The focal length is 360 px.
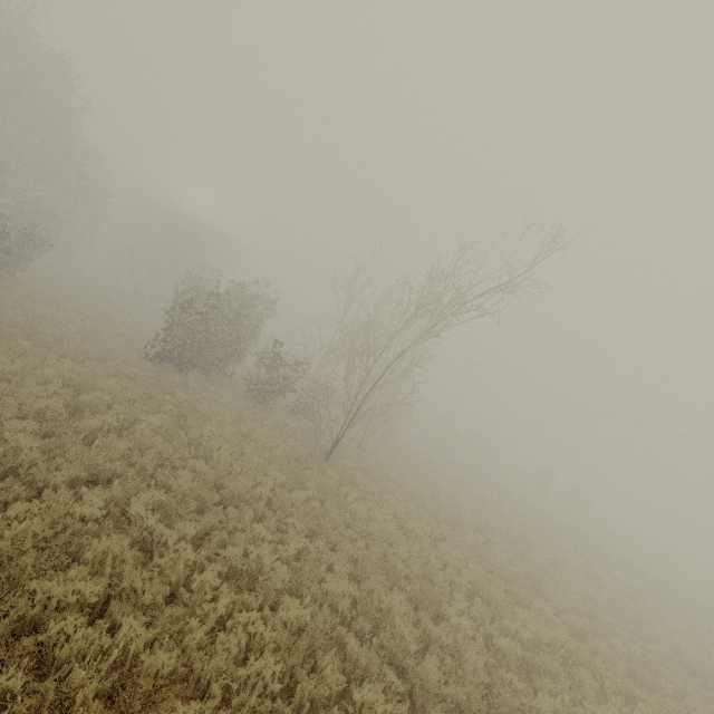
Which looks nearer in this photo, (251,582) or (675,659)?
(251,582)

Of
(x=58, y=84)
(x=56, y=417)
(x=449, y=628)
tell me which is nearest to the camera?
(x=449, y=628)

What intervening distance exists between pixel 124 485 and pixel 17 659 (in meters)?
3.80

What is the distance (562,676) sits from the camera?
25.4ft

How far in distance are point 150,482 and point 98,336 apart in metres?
14.8

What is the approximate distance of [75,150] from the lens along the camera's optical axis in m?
29.3

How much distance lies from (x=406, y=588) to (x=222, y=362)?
53.8 ft

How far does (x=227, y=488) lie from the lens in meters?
8.94

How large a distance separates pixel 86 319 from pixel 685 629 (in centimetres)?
3368

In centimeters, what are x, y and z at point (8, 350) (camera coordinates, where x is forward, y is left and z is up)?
(1146, 1119, 20)

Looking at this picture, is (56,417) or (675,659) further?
(675,659)

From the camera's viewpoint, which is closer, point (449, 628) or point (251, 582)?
point (251, 582)

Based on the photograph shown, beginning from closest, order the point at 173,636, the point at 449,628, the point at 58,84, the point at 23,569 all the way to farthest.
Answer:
1. the point at 23,569
2. the point at 173,636
3. the point at 449,628
4. the point at 58,84

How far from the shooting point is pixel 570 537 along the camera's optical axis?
75.8ft

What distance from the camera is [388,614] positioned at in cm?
738

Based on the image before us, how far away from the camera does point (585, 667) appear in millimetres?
8672

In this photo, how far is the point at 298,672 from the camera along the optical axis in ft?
16.2

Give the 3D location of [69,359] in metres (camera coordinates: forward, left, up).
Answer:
(13.07, 10.52, -0.10)

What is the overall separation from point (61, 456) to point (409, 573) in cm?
873

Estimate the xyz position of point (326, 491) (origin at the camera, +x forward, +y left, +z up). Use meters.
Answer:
(12.05, 1.04, -4.54)
